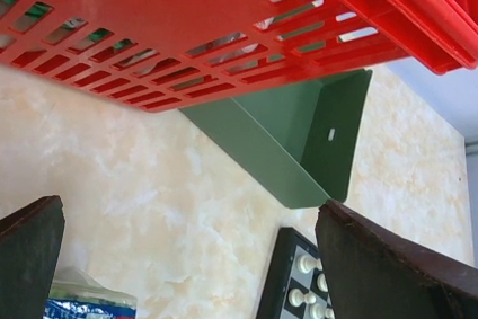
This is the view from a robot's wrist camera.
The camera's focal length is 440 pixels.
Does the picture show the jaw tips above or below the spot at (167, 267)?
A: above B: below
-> A
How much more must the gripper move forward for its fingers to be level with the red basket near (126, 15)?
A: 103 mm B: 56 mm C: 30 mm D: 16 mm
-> A
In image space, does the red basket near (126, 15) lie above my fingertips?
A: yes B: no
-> A
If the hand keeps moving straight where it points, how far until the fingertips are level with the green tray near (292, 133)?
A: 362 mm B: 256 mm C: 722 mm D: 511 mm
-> B
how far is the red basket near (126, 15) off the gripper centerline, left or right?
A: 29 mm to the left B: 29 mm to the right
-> A
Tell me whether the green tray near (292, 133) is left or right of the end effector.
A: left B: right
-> B
